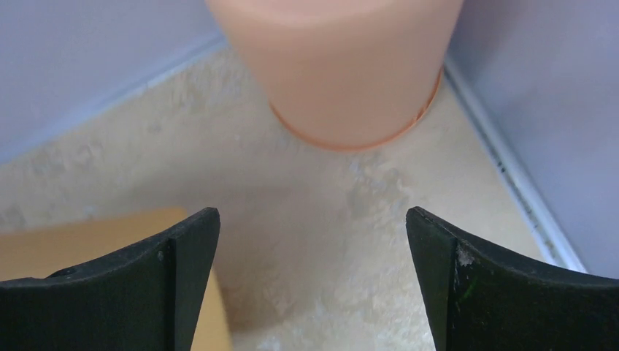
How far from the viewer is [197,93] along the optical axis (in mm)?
476

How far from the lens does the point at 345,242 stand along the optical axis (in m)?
0.41

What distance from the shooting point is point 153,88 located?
49.1 centimetres

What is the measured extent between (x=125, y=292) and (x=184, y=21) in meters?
0.47

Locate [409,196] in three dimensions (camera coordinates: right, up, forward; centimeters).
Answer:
(11.9, -2.1, 40.1)

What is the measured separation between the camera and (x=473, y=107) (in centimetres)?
41.6

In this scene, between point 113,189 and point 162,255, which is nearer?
point 162,255

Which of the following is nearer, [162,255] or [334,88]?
[162,255]

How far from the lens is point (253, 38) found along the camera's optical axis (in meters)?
0.21

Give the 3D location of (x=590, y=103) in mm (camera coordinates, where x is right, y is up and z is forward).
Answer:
(251, 69, 283)

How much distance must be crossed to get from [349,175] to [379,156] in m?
0.05

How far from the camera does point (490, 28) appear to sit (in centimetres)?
36.1

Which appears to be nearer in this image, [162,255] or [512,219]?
[162,255]

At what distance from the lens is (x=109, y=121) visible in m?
0.50

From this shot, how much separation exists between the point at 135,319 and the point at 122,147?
0.49 metres

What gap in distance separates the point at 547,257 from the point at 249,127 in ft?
1.36

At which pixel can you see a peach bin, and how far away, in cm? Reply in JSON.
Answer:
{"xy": [343, 66], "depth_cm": 21.9}

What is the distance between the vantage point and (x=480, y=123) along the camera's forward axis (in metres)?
0.41
